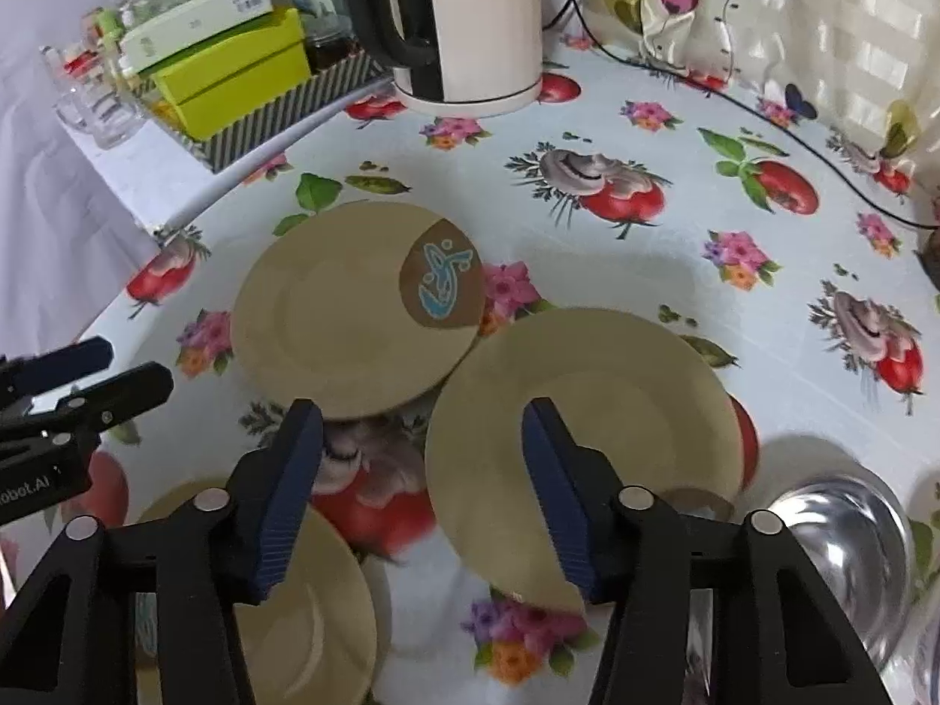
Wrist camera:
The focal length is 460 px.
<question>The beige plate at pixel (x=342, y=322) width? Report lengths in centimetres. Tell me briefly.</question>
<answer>The width across the beige plate at pixel (x=342, y=322) works out to 14.4 centimetres.</answer>
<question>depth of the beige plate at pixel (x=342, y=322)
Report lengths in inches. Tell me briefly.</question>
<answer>The beige plate at pixel (x=342, y=322) has a depth from the camera of 10.3 inches.</answer>
